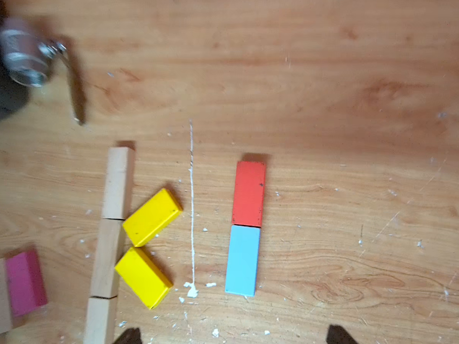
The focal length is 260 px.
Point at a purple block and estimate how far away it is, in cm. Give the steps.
Position in the image: (26, 289)
Edges: (18, 254), (31, 311)
Apparent size = sqrt((31 - 18)^2 + (311 - 254)^2) = 58 px
Real size: about 6.2 cm
Depth = focal length * real size / apparent size = 260 * 6.2 / 58 = 27.8 cm
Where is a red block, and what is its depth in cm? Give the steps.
Position in the image: (251, 169)
Edges: (246, 225), (251, 161)
Apparent size = sqrt((251 - 246)^2 + (225 - 161)^2) = 64 px
Real size: about 6.1 cm
Depth = focal length * real size / apparent size = 260 * 6.1 / 64 = 24.8 cm
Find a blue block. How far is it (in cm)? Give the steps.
Position in the image: (246, 234)
Edges: (228, 259), (257, 262)
Apparent size = sqrt((257 - 228)^2 + (262 - 259)^2) = 29 px
Real size: about 2.8 cm
Depth = focal length * real size / apparent size = 260 * 2.8 / 29 = 25.1 cm
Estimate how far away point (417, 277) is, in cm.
23.5
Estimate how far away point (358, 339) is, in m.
0.23
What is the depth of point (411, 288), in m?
0.23
